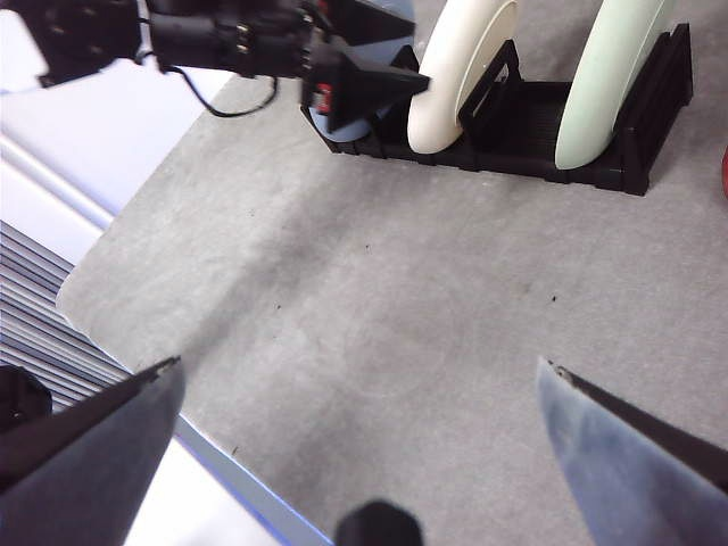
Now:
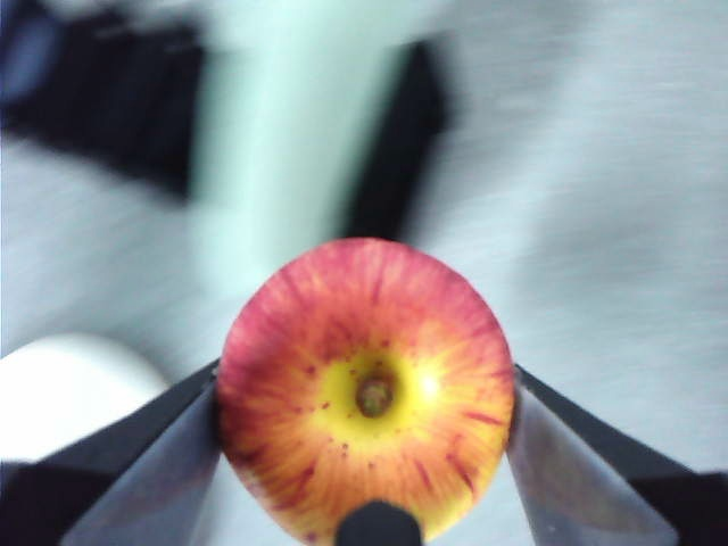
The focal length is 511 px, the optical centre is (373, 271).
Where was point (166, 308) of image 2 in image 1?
[457, 229]
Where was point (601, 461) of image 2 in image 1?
on the gripper
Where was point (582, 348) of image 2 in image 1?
out of view
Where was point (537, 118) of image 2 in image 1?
out of view
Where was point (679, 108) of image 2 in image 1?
out of view
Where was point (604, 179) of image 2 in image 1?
out of view
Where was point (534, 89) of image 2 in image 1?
out of view
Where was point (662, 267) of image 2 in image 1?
out of view
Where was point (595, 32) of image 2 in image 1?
out of view
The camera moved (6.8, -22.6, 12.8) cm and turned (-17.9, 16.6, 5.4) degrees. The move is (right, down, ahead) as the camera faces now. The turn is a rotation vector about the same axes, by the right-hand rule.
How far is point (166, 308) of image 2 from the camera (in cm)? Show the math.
Same point in image 1: (457, 229)
Lens distortion: small
With the camera's turn undone = (457, 229) rotated by (17.9, -16.6, -5.4) degrees = (295, 57)
Parallax in y = 57 - 308 = -251 px
Pixels from centre = 57 - 271 = -214 px
Depth = (focal length * move down - pixels from centre * move ahead) / parallax = (511 * (-22.6) - (-214) * 12.8) / (-251) = (-11548.6 - (-2739.2)) / (-251) = -8809.4 / (-251) = 35.1 cm
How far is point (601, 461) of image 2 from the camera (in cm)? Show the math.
Same point in image 1: it moves with the camera, so can't triangulate
Depth by eye: about 9.3 cm
